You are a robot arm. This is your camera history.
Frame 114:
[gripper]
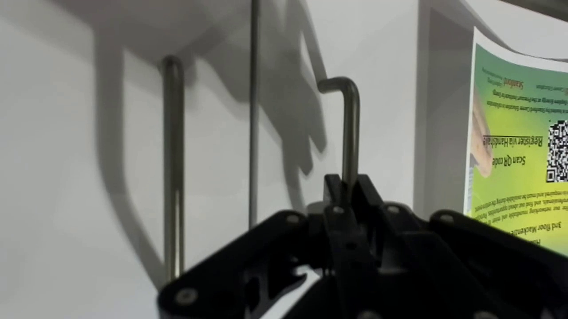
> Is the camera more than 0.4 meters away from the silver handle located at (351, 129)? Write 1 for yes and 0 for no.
0
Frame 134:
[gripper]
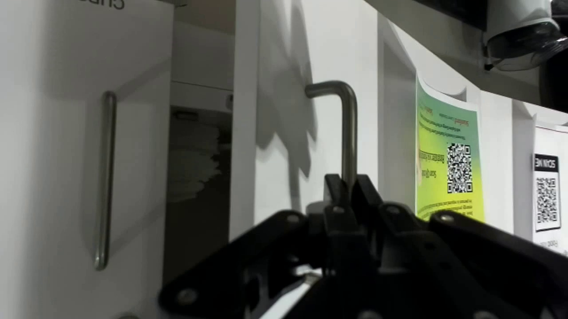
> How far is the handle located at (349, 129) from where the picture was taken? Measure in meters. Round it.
0.16 meters
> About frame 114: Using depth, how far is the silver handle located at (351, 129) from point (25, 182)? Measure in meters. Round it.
0.14 meters
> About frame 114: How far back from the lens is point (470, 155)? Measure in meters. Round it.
0.20 meters
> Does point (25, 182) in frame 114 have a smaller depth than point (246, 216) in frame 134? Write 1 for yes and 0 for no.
1
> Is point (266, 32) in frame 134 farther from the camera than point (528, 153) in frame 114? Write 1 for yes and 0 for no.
0
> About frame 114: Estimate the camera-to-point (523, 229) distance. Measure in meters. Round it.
0.27 meters
